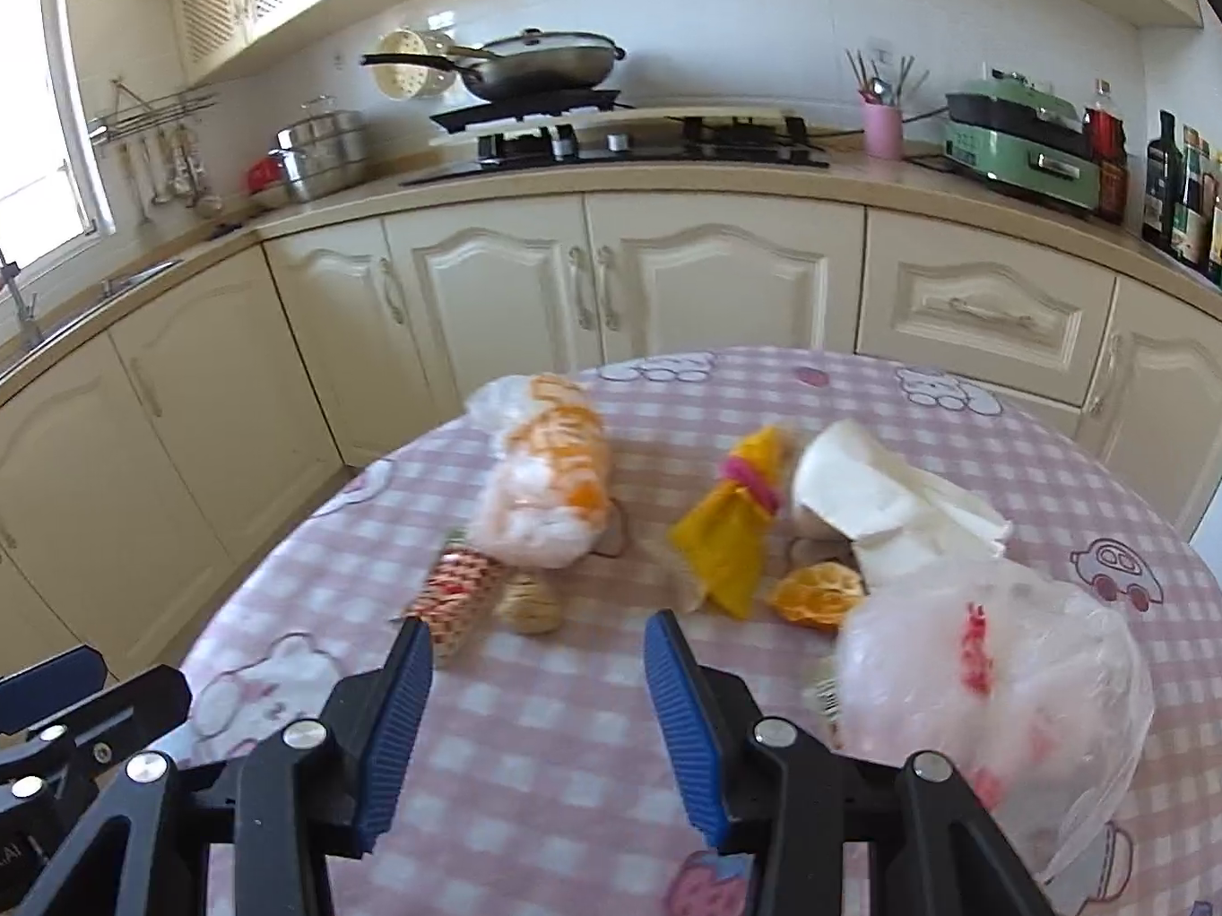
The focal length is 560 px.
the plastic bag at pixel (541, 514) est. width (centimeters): 4.8
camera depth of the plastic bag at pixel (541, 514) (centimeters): 20.7
